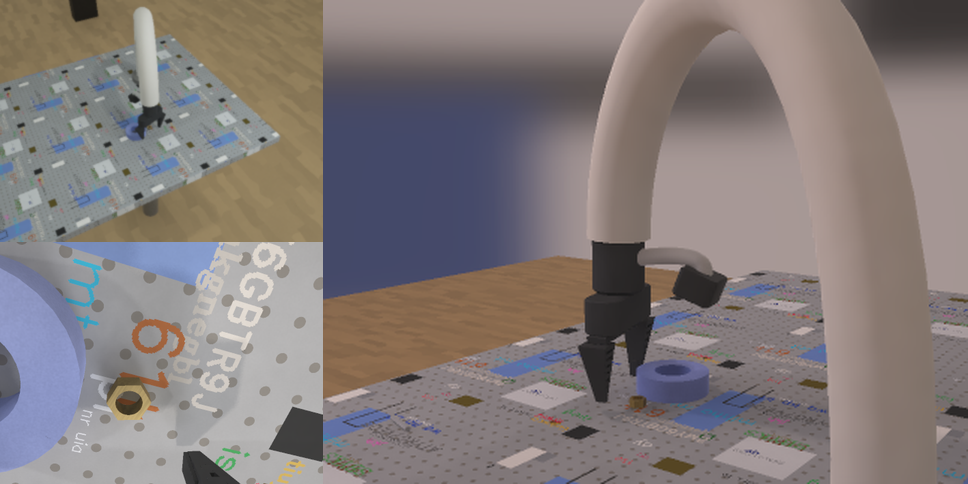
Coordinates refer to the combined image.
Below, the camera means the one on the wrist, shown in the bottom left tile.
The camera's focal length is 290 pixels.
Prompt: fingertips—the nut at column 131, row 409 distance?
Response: 2.5 cm.

